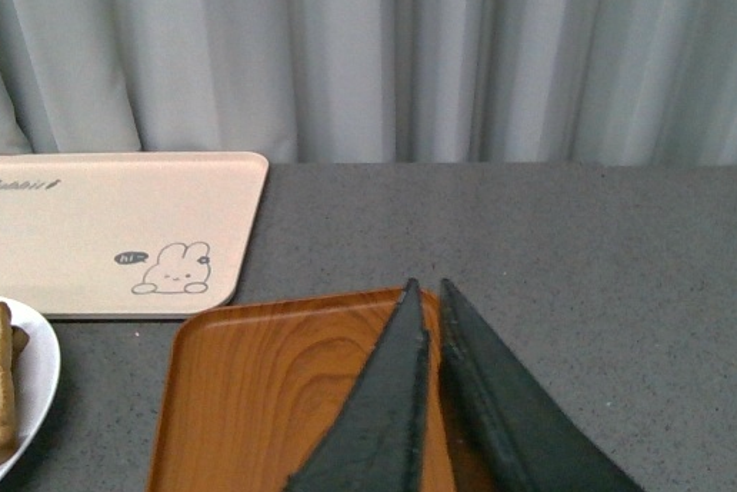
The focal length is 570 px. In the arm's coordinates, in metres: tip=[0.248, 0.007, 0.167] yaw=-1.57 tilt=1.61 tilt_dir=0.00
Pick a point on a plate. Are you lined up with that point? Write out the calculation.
Plate: pixel (39, 361)
Going straight down, the gripper lands at: (412, 292)
Error right in the image ≈ -0.255 m
Error up in the image ≈ 0.220 m, ignoring height (the point only appears below the landing spot because of the viewpoint)
Image right, in the arm's axes = (cos(yaw), sin(yaw)) = (cos(-1.57), sin(-1.57)) = (0.001, -1.000)
Image up, in the arm's axes = (-sin(yaw), cos(yaw)) = (1.000, 0.001)
Move = error right × image right + error up × image up = -0.255 × (0.001, -1.000) + 0.220 × (1.000, 0.001) = (0.220, 0.255) m
New position = tip + move = (0.248, 0.007) + (0.220, 0.255) = (0.468, 0.262) m
Distance to move = √(0.220² + 0.255²) = 0.337 m
Lined up (within 0.02 m)? 0.337 ≥ 0.02, so no
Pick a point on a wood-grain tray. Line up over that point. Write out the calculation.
Wood-grain tray: pixel (260, 378)
Going straight down, the gripper lands at: (412, 292)
Error right in the image ≈ -0.096 m
Error up in the image ≈ 0.226 m, ignoring height (the point only appears below the landing spot because of the viewpoint)
Image right, in the arm's axes = (cos(yaw), sin(yaw)) = (cos(-1.57), sin(-1.57)) = (0.001, -1.000)
Image up, in the arm's axes = (-sin(yaw), cos(yaw)) = (1.000, 0.001)
Move = error right × image right + error up × image up = -0.096 × (0.001, -1.000) + 0.226 × (1.000, 0.001) = (0.226, 0.096) m
New position = tip + move = (0.248, 0.007) + (0.226, 0.096) = (0.474, 0.103) m
Distance to move = √(0.226² + 0.096²) = 0.246 m
Lined up before moving (within 0.02 m)? 0.246 ≥ 0.02, so no
